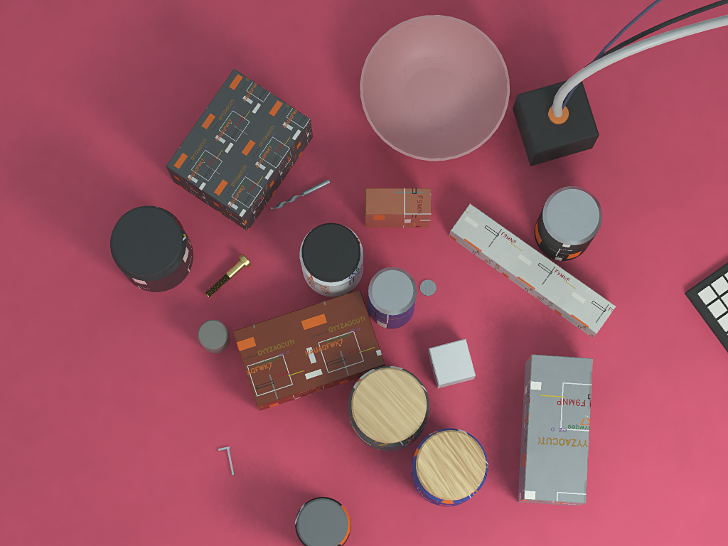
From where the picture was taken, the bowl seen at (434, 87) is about 2.37 meters away.
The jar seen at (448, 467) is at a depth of 2.18 meters.
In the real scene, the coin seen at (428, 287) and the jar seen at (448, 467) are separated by 0.25 meters, point to point.
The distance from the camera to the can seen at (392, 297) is 2.20 meters.
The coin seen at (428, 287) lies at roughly 2.33 meters from the camera.
